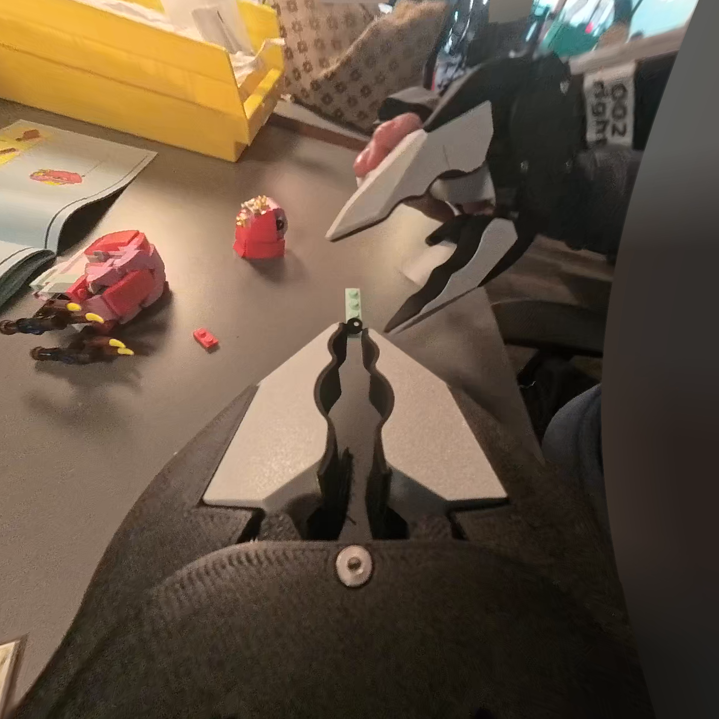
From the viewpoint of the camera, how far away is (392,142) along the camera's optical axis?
159 mm

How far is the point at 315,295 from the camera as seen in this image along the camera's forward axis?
10.18 inches

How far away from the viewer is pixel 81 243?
9.00 inches

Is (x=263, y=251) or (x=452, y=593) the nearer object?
(x=452, y=593)

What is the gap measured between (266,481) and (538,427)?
34.9 centimetres

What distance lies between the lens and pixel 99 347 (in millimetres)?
174

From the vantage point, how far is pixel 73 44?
0.910 feet

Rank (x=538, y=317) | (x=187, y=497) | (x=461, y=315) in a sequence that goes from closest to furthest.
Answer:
(x=187, y=497) → (x=461, y=315) → (x=538, y=317)

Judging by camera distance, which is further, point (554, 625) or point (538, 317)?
point (538, 317)

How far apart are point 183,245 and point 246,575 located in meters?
0.276

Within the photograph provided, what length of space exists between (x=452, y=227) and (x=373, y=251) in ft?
0.427

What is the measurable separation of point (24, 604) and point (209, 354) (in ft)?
0.430

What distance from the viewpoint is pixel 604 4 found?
3.347 meters

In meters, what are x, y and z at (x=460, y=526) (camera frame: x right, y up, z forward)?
(0.020, -0.033, 0.060)

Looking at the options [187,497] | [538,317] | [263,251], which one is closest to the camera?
[187,497]

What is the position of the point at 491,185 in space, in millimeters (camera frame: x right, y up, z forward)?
(80, 105, 184)

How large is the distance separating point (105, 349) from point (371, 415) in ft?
0.533

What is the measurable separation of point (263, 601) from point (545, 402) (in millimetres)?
394

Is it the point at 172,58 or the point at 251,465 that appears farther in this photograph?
the point at 172,58

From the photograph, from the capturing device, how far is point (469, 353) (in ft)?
0.858

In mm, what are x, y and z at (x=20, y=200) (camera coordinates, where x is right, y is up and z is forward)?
(-246, 115, 220)

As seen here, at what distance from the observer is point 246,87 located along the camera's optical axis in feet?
1.184

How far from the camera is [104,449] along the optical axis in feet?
0.498
